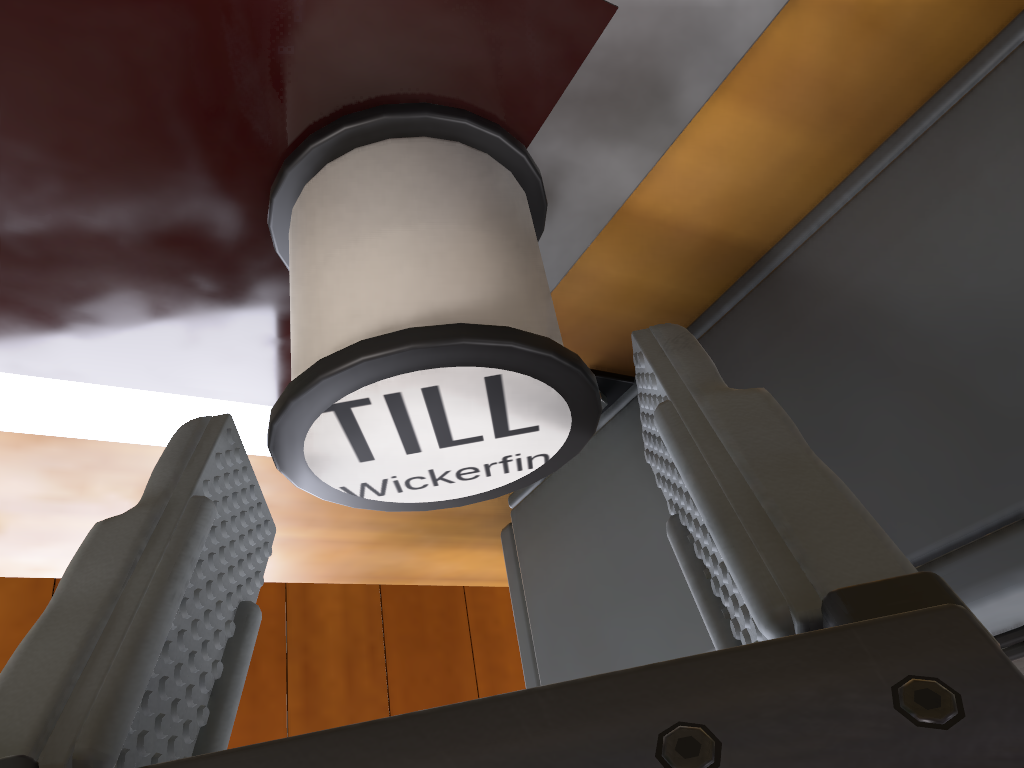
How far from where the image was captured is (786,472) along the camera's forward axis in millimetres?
100

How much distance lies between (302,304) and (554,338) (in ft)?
0.149

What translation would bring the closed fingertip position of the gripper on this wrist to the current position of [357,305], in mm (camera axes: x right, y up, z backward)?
(-13, 22, 23)

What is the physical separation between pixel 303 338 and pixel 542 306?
4.2 cm

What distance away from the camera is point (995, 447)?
151 millimetres

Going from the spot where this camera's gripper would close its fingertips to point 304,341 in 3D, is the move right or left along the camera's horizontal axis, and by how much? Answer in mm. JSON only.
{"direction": "left", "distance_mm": 23}

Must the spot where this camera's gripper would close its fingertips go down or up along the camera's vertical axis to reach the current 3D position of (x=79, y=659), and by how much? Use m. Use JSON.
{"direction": "down", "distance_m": 0.023}

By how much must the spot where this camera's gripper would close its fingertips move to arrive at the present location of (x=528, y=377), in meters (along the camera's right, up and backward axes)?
(0.015, 0.011, 0.024)

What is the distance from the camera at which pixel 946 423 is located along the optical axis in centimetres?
16.0

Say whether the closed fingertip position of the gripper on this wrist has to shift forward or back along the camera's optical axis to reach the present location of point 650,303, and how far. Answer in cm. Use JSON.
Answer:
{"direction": "forward", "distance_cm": 6.9}

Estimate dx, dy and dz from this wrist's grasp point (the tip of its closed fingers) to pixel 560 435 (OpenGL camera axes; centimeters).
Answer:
(2.2, 0.0, 0.5)

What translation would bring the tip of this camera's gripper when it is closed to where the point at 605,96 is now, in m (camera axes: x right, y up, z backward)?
(0.031, 0.066, -0.003)

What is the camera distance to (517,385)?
0.131 metres

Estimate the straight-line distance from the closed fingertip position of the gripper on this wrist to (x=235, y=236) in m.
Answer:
0.064

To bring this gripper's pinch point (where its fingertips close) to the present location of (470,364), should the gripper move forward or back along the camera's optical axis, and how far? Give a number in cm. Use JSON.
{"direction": "back", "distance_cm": 2.9}

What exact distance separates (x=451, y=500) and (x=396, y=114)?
0.252 ft

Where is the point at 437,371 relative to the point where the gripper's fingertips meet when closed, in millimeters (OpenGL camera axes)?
(1, 12, 29)

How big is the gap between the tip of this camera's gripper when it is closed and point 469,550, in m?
0.211

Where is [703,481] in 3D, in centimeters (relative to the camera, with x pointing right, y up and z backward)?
(2.5, -1.3, -10.3)

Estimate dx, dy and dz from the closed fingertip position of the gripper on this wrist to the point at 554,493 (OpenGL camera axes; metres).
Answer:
(0.028, -0.029, -0.129)
